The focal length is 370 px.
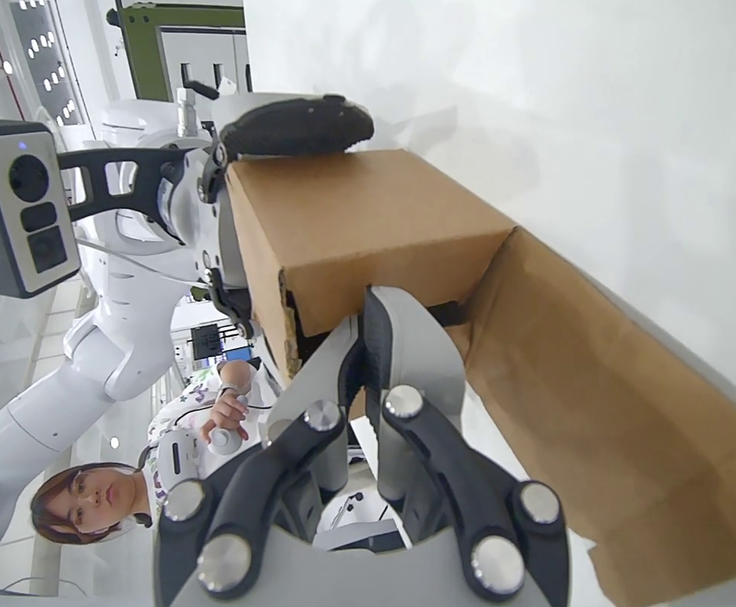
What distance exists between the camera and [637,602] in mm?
94

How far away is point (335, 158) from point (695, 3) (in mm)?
125

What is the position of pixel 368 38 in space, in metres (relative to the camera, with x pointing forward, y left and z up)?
(0.184, 0.000, 0.139)

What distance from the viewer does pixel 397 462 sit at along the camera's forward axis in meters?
0.085

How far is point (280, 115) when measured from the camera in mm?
135

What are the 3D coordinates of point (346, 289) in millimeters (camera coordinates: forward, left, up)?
(113, 7, 5)

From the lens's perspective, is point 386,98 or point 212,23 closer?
point 386,98

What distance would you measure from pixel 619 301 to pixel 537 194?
0.041 meters

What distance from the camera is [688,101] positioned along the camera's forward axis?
2.64 inches

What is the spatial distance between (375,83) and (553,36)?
0.115m

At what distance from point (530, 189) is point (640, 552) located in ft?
0.370

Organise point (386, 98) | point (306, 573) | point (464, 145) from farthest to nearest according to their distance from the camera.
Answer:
1. point (386, 98)
2. point (464, 145)
3. point (306, 573)

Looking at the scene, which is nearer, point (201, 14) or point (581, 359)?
point (581, 359)

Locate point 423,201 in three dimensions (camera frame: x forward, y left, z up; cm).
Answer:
(13.1, -2.0, 3.8)

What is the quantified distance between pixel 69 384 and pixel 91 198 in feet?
1.232

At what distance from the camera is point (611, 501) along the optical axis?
0.326 feet

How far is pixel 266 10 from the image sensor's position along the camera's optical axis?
13.09 inches

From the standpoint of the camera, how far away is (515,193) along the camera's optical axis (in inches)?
4.64

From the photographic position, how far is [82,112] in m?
4.842

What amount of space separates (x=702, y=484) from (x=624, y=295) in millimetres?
49

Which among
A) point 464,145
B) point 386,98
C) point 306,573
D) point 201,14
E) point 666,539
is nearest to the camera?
point 306,573

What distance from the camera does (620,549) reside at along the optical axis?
99 mm

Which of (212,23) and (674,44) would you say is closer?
(674,44)
